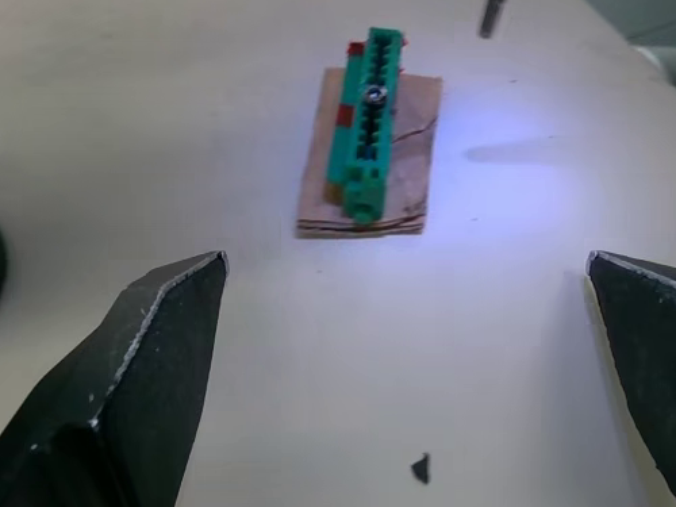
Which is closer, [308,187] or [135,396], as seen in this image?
[135,396]

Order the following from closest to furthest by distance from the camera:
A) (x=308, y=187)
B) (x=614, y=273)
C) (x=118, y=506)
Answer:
(x=118, y=506) → (x=614, y=273) → (x=308, y=187)

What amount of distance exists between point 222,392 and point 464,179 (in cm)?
6.9

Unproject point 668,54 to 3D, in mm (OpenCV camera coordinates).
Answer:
(175, -105, 267)

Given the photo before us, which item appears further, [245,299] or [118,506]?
[245,299]

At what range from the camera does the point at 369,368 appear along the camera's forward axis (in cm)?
9.9

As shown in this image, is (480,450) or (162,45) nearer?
(480,450)

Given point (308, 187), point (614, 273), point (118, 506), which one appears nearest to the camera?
point (118, 506)

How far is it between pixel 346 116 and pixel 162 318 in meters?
0.064

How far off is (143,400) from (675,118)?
5.24 inches

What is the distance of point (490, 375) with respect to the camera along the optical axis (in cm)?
9.7

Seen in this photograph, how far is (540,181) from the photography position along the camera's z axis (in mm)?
119

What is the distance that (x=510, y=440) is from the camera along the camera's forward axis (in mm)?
91

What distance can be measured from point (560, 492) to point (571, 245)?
0.049 meters

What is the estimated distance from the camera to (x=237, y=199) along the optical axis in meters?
0.122

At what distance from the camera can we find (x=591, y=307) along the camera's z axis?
0.103 metres

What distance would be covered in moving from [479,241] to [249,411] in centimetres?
5.7

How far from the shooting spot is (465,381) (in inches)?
3.82

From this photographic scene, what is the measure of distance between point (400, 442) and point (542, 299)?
0.040 metres

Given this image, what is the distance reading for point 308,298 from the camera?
10.8 centimetres

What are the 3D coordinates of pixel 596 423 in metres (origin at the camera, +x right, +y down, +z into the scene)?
(0.045, 0.030, 0.091)

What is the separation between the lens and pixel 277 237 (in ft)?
0.381

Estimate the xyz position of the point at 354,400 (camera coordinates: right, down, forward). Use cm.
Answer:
(0.3, 2.6, 9.6)
